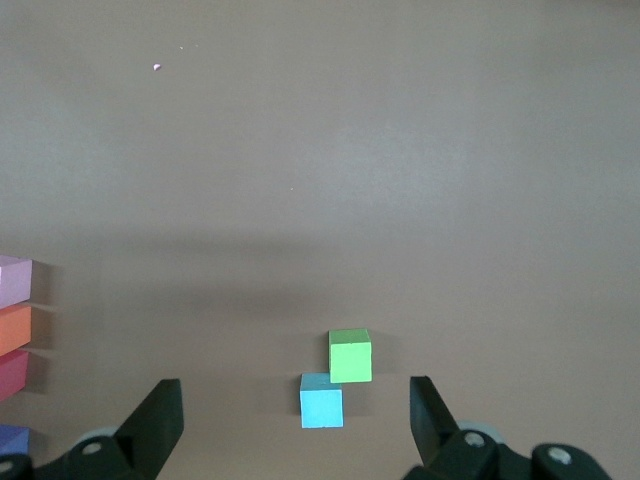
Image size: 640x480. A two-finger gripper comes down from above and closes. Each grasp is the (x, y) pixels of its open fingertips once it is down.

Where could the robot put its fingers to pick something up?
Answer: [[324, 354], [374, 353]]

